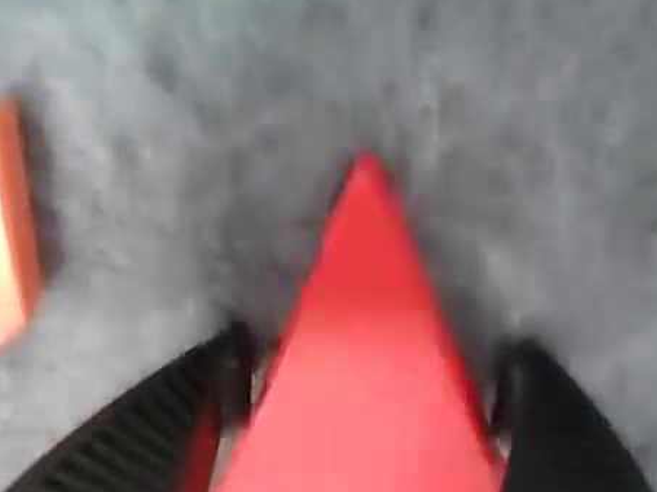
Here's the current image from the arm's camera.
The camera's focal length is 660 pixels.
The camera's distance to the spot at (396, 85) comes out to 90 mm.
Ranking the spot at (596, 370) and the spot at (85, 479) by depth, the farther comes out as the spot at (596, 370).
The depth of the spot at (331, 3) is 84 mm.
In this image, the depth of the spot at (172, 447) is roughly 94 mm.
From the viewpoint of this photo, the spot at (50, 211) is 99 mm away.
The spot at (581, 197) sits 100 mm from the camera.
